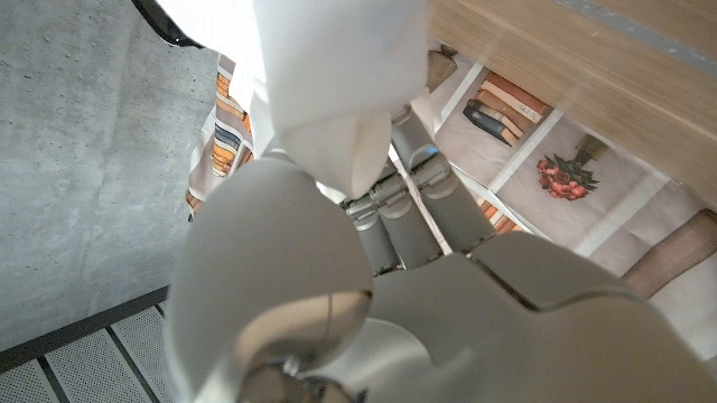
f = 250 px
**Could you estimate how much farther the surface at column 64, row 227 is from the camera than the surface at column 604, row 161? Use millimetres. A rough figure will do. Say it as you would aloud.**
four hundred five millimetres

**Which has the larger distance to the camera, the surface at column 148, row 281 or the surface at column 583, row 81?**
the surface at column 148, row 281

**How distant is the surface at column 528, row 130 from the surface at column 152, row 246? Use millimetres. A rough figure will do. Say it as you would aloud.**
one thousand four hundred eighty-nine millimetres

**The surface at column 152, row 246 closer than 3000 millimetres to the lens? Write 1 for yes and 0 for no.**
1

